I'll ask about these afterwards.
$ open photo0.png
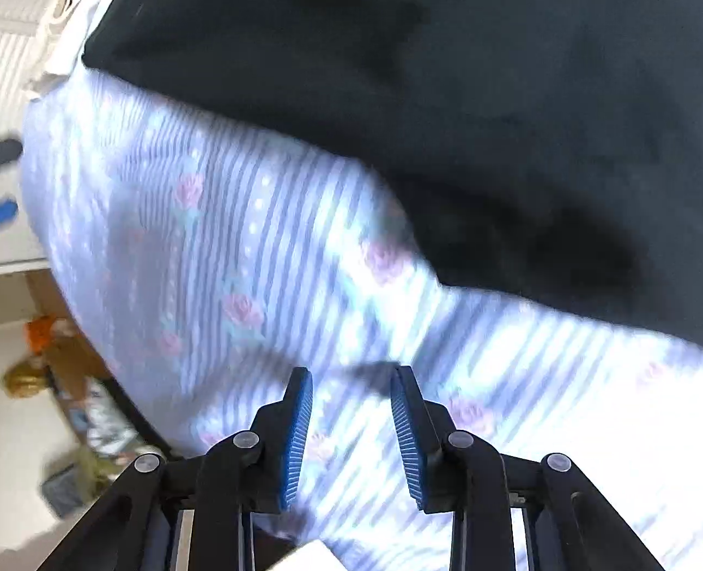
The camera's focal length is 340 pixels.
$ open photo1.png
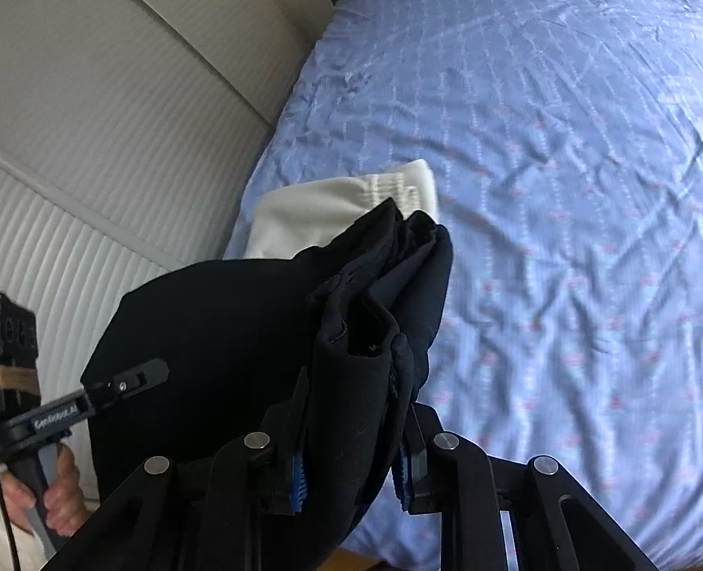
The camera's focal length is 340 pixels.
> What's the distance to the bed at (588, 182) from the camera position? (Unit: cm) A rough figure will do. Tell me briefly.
I'd say 35 cm.
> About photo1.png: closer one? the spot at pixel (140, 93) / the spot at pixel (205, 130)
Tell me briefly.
The spot at pixel (140, 93) is closest.
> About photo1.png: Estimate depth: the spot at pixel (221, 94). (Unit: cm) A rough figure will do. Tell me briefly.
Maybe 122 cm.
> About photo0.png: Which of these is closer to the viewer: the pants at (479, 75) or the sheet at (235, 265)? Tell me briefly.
the pants
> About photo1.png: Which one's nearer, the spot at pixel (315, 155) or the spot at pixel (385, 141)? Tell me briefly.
The spot at pixel (385, 141) is the nearer one.
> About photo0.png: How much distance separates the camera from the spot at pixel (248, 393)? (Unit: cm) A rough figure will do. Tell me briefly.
Roughly 14 cm from the viewpoint.
